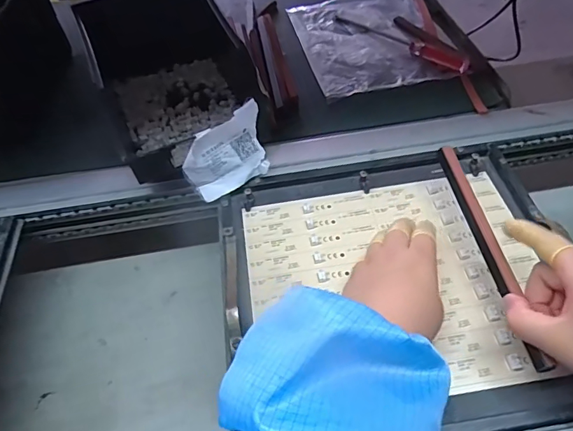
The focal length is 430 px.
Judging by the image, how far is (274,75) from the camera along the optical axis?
55.2 centimetres

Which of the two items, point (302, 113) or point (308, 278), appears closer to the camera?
point (308, 278)

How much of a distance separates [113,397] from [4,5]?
0.46m

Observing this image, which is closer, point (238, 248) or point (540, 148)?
point (238, 248)

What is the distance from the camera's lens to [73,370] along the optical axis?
472 millimetres

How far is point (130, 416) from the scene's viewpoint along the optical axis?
0.44 meters

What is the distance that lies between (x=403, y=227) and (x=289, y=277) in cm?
11.2

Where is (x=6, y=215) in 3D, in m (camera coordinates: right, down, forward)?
(-0.292, 0.000, 0.450)

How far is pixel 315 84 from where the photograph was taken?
1.846 ft

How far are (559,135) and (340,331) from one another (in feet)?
1.34

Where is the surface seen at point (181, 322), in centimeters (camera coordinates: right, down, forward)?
(-12.1, 12.3, 49.6)

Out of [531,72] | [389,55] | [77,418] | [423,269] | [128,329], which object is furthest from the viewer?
[531,72]

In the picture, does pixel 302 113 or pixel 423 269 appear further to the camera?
pixel 302 113

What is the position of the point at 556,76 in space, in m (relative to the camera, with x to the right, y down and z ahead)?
(0.431, -0.222, 0.688)

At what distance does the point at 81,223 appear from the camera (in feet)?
1.57

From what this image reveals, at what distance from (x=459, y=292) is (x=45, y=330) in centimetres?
45.0

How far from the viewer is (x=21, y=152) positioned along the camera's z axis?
503 mm

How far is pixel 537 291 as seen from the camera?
0.32 metres

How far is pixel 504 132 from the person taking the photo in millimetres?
485

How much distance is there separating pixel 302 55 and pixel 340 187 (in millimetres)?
246

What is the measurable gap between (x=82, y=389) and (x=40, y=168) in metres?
0.25

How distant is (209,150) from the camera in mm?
432

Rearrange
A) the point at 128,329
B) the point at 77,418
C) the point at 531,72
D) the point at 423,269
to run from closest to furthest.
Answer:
the point at 423,269
the point at 77,418
the point at 128,329
the point at 531,72
